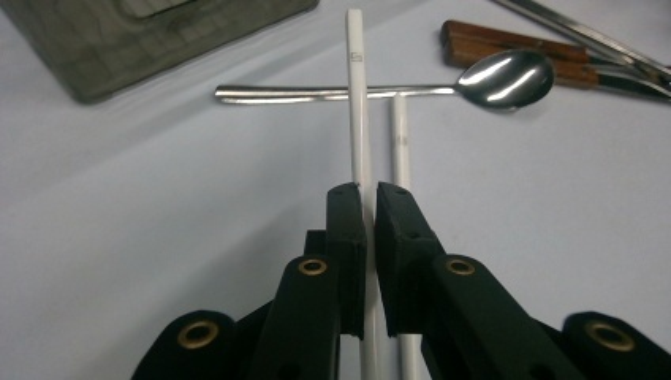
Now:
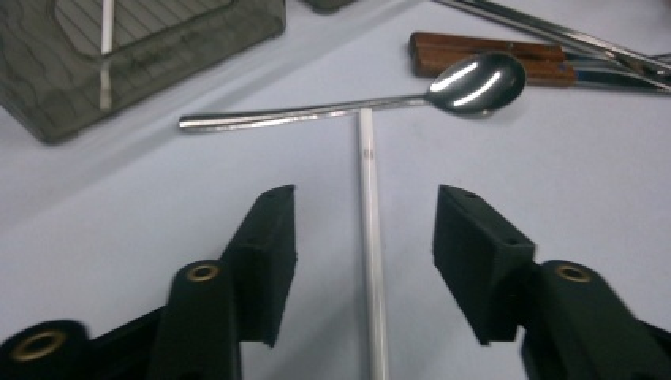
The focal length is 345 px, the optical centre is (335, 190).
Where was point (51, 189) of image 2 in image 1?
[87, 150]
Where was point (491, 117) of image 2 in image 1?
[516, 113]
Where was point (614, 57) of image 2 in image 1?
[633, 64]
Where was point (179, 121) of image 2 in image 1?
[215, 90]
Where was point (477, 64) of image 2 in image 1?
[510, 60]
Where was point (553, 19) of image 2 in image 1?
[578, 19]
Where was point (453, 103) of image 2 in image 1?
[485, 98]
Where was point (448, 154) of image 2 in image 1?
[475, 146]
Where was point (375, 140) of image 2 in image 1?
[408, 127]
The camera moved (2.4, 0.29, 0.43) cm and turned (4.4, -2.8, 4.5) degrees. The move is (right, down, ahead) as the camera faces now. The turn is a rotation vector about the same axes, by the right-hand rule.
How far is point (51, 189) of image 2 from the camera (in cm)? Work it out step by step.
Match in image 1: (87, 150)
Lens distortion: small
Corrected for the turn = (87, 150) rotated by (-4.4, 2.8, -4.5) degrees = (111, 196)
Shift in x = 111 - 51 = 60 px
Pixels from centre = 111 - 335 = -224 px
Depth = (focal length × move right - pixels from centre × move ahead) / shift = (345 × 2.4 - (-224) × 0.43) / 60 = (828 - (-96.32)) / 60 = 924.32 / 60 = 15.4 cm
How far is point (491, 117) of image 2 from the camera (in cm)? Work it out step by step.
Match in image 1: (516, 113)
Lens distortion: small
Corrected for the turn = (516, 113) rotated by (-4.4, 2.8, -4.5) degrees = (529, 124)
Shift in x = 529 - 491 = 38 px
Pixels from centre = 529 - 335 = 194 px
Depth = (focal length × move right - pixels from centre × move ahead) / shift = (345 × 2.4 - 194 × 0.43) / 38 = (828 - 83.42) / 38 = 744.58 / 38 = 19.6 cm
